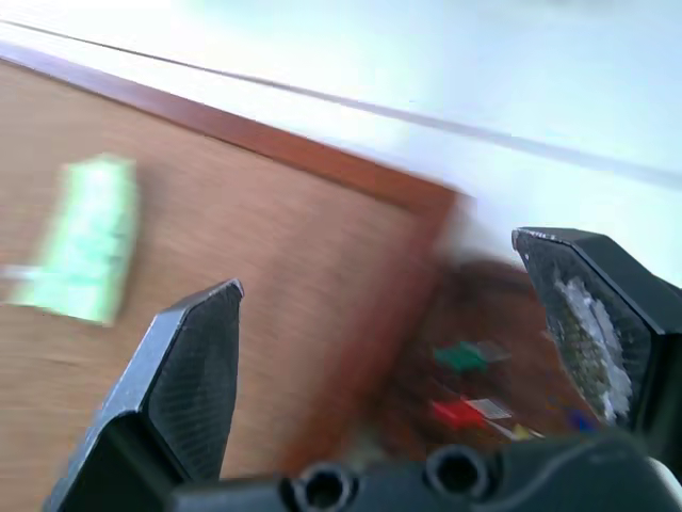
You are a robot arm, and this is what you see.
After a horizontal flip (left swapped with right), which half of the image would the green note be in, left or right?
Right
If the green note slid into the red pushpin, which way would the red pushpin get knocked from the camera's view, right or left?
Right
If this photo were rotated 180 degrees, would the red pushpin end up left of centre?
Yes
